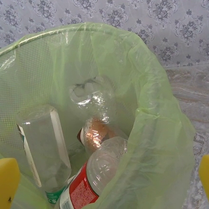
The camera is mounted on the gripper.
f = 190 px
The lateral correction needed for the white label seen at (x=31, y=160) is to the left.
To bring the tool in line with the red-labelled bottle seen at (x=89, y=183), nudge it left.
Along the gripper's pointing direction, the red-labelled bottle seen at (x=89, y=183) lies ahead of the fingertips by 0.066 metres.
